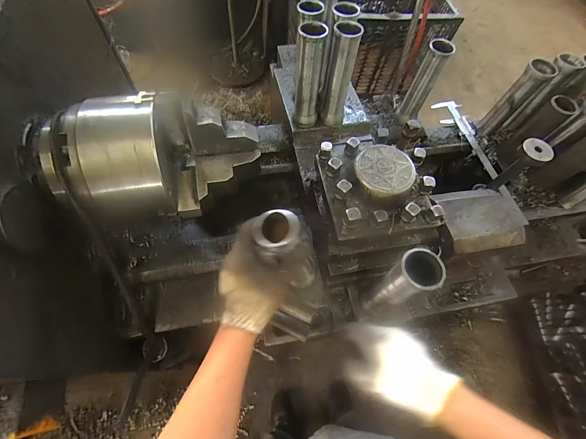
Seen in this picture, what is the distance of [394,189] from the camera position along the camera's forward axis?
1.202ft

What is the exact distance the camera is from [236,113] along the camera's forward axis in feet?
4.38

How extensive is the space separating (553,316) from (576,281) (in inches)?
13.46

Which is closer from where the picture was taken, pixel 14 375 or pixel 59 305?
pixel 14 375

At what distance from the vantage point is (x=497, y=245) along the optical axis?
479 mm

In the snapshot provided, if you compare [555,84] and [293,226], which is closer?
[293,226]

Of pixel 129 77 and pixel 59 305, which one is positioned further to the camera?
pixel 129 77

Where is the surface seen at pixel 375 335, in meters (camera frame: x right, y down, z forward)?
(0.107, 0.152, 0.367)

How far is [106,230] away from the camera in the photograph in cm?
54.4

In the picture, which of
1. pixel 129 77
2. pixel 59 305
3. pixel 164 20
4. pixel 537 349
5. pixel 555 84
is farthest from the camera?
pixel 164 20

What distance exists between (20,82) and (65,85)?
11.4 centimetres

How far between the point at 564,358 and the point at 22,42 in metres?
1.79

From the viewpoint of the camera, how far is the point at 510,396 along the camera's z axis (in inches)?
46.91

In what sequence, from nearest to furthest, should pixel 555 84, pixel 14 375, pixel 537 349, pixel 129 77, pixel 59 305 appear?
pixel 14 375 → pixel 59 305 → pixel 555 84 → pixel 129 77 → pixel 537 349

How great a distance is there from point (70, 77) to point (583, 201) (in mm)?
1092

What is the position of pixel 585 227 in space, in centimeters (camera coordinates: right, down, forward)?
(128.5, 3.5, 123.6)

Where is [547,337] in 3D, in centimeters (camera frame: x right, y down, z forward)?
(104.4, 48.4, 115.6)

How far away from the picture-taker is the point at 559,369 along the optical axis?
1094mm

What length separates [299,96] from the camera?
0.58m

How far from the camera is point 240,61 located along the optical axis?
2.00 metres

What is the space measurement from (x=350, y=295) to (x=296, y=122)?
37.9 centimetres

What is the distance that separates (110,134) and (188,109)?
0.11 m

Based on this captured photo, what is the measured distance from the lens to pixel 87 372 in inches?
18.50
